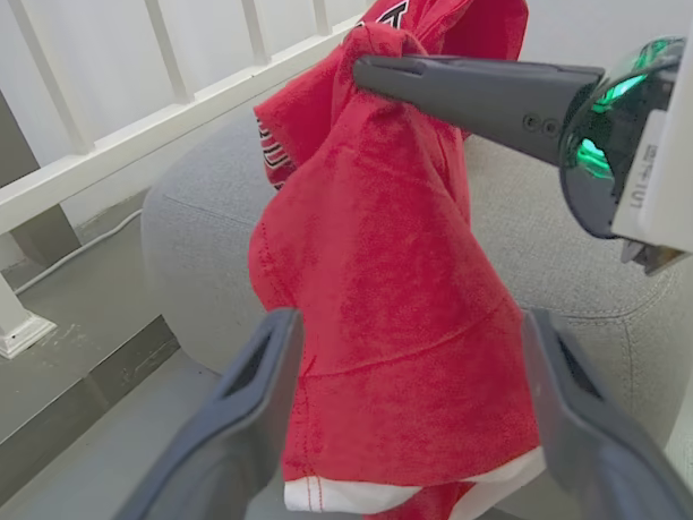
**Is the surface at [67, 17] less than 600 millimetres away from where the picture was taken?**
No

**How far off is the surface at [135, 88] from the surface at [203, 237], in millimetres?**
Approx. 716 millimetres

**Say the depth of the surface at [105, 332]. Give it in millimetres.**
Approx. 793 millimetres

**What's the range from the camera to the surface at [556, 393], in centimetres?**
Approx. 8.2 centimetres

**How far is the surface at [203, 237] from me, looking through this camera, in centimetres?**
Approx. 53.9 centimetres

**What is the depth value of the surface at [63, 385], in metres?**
Approx. 0.718 metres

